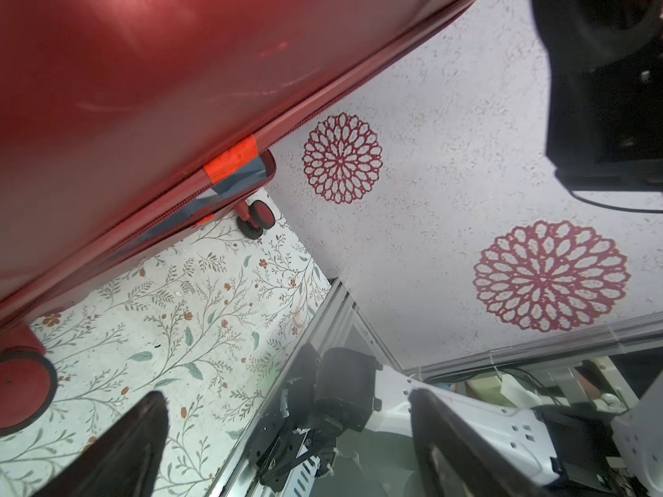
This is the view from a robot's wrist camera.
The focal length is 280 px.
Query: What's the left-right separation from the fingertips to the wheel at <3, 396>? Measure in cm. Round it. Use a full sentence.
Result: For the fingers to line up with the wheel at <3, 396>, the hand should shift 23 cm to the left.
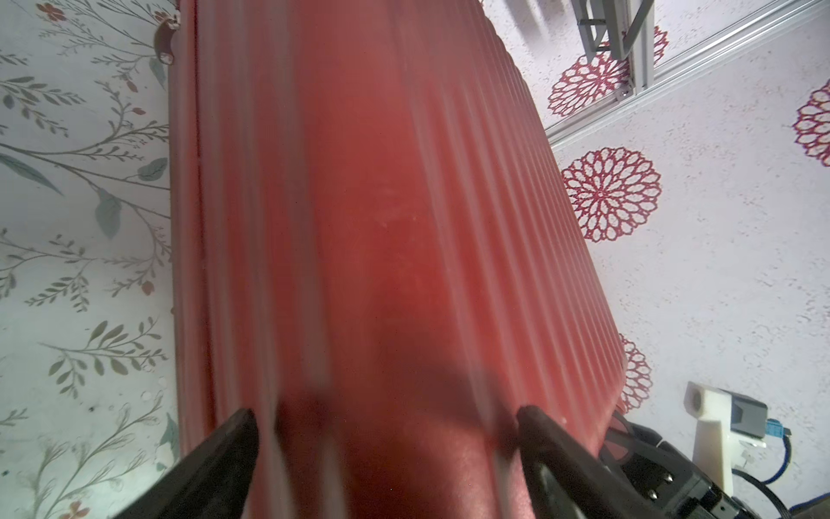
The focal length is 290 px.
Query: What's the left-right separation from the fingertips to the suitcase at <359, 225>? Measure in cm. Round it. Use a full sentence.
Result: For the fingers to line up with the suitcase at <359, 225>, the hand should shift 1 cm to the left.
